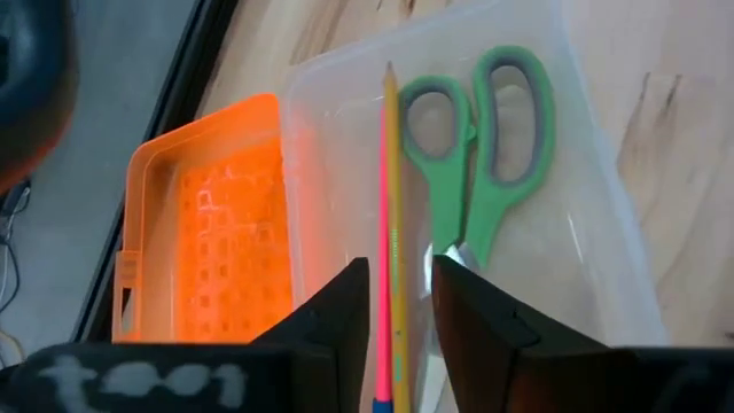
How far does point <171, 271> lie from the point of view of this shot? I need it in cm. 24.8cm
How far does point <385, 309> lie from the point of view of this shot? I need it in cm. 17.7cm
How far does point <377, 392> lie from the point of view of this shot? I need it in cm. 17.0cm
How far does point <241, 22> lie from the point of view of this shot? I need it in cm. 27.7cm
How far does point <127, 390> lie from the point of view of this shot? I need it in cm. 3.5cm
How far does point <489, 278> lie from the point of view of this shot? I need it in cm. 17.0cm
